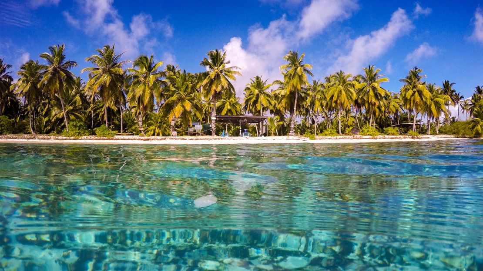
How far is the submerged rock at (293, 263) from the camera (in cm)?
245.7
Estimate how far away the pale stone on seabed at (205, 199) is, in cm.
419.9
